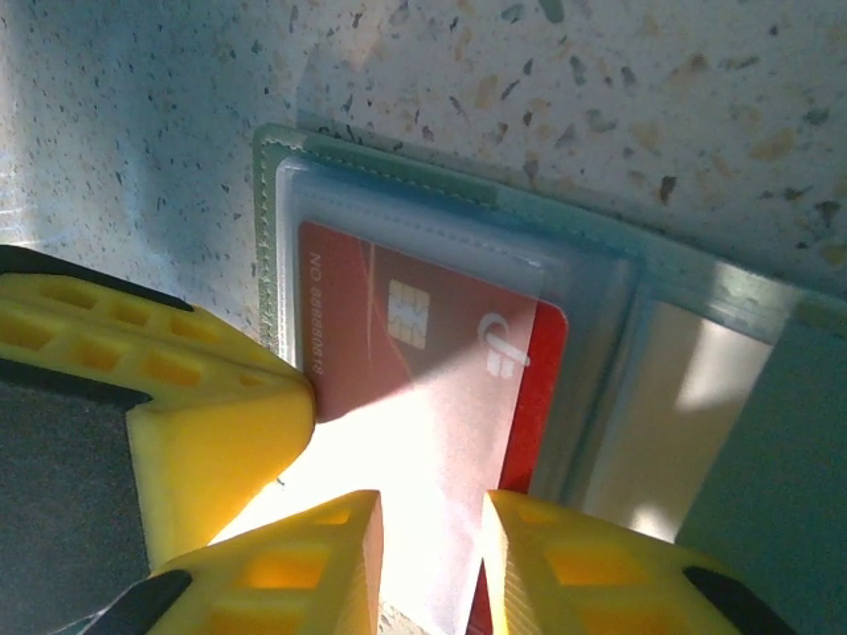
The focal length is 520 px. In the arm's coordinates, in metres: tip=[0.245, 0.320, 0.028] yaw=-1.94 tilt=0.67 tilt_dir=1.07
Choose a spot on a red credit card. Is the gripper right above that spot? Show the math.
Red credit card: pixel (424, 357)
Where the gripper would land: (454, 495)
Gap right in the image ≈ -0.006 m
Gap up in the image ≈ 0.027 m
Image right, in the arm's axes = (cos(yaw), sin(yaw)) = (cos(-1.94), sin(-1.94)) = (-0.361, -0.933)
Image up, in the arm's axes = (-sin(yaw), cos(yaw)) = (0.933, -0.361)
Move = gap right × image right + gap up × image up = -0.006 × (-0.361, -0.933) + 0.027 × (0.933, -0.361) = (0.027, -0.004) m
New position = tip + move = (0.245, 0.320) + (0.027, -0.004) = (0.272, 0.316) m
Distance to move = √(0.027² + (-0.004)²) = 0.027 m
Lined up (within 0.02 m)? 0.027 ≥ 0.02, so no
